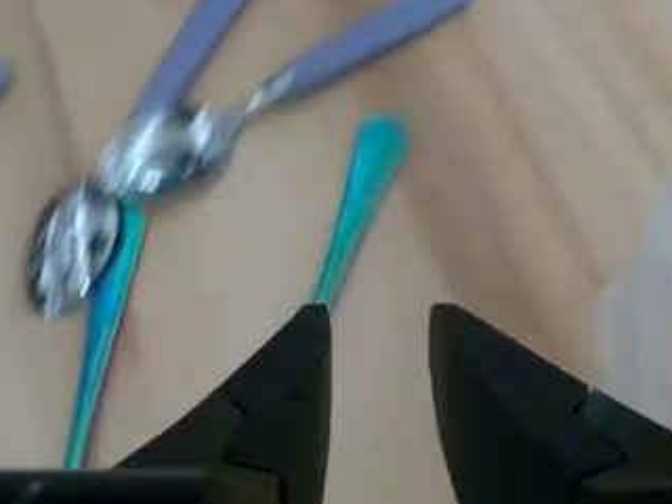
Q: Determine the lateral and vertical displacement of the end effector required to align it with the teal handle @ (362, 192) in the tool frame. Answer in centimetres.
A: right 0.3cm, down 2.7cm
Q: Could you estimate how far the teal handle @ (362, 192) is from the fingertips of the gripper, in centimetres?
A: ~14.8cm
